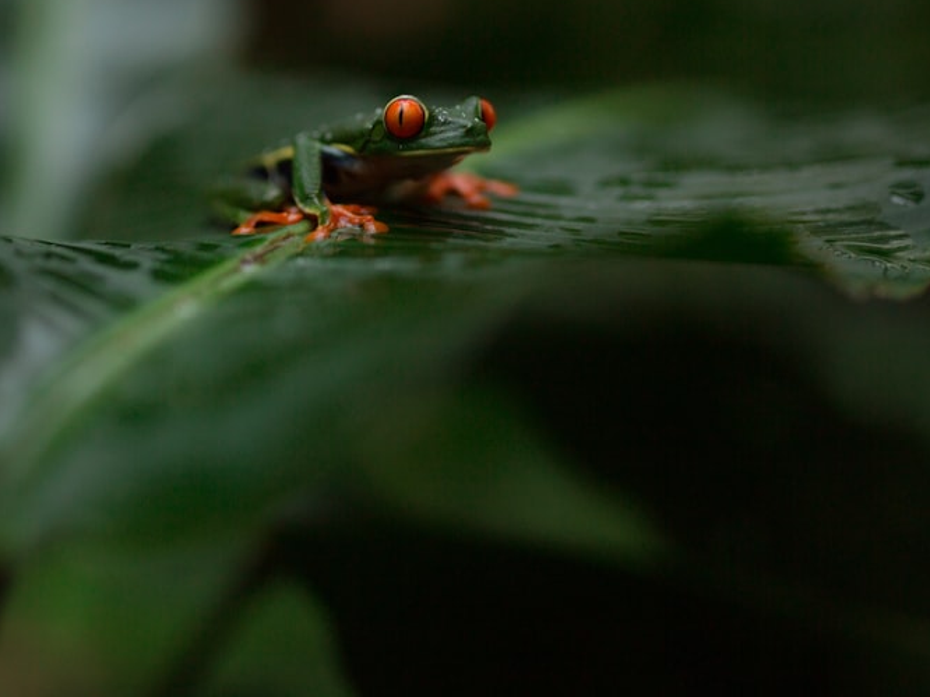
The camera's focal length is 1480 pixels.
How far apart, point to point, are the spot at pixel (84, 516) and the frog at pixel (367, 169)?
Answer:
0.076 metres
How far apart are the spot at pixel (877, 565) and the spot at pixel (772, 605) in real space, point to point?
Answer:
0.019 metres
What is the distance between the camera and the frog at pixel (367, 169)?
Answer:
0.216 metres
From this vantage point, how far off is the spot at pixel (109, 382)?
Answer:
0.162 metres
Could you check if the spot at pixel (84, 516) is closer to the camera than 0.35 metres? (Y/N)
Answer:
Y
